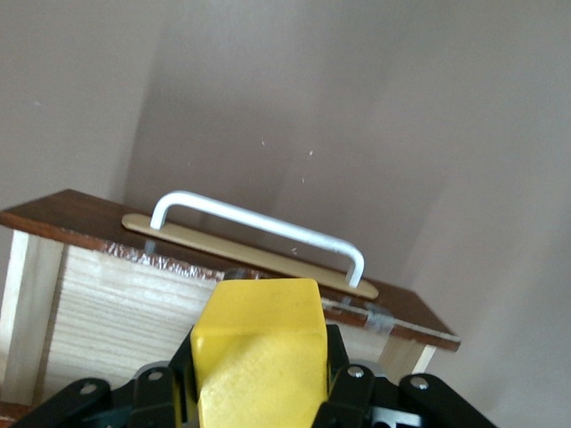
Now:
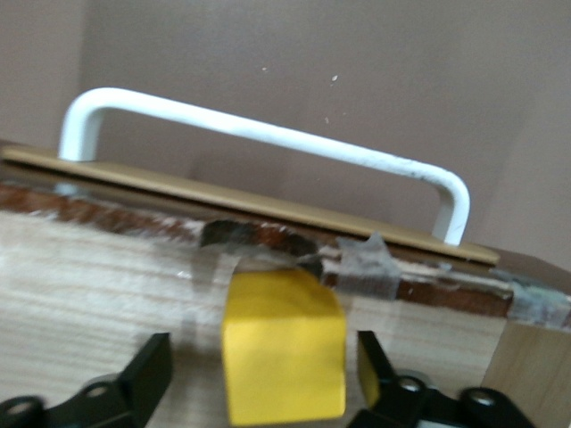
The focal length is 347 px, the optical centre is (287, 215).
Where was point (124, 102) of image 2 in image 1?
[186, 201]
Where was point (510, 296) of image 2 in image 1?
[365, 318]
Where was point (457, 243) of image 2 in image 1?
[355, 286]
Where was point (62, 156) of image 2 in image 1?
[151, 227]
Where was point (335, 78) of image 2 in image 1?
[311, 153]
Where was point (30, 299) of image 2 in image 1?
[111, 291]
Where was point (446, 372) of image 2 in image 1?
[354, 356]
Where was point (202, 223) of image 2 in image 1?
[224, 273]
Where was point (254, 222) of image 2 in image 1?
[247, 270]
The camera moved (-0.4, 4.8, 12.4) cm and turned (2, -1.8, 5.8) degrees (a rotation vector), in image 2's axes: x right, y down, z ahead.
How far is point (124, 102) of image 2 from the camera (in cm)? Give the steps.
Same point in image 1: (186, 201)
Lens distortion: small
With the camera's turn undone = (186, 201) rotated by (-2, 1.8, -5.8) degrees = (197, 223)
Disparity in y = 223 - 102 = 121 px
Pixels from centre = 223 - 215 = 8 px
Depth = (focal length · move down - pixels from centre · move ahead) / disparity = (347 · 4.8 - 8 · 12.4) / 121 = (1665.6 - 99.2) / 121 = 1566.4 / 121 = 12.9 cm
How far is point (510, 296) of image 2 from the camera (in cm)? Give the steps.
Same point in image 1: (365, 318)
Lens distortion: small
With the camera's turn undone = (365, 318) rotated by (-2, 1.8, -5.8) degrees = (388, 323)
Disparity in x = 388 - 510 = -122 px
Pixels from centre = 388 - 287 = 101 px
Depth = (focal length · move right - pixels from centre · move ahead) / disparity = (347 · (-0.4) - 101 · 12.4) / (-122) = (-138.8 - 1252.4) / (-122) = -1391.2 / (-122) = 11.4 cm
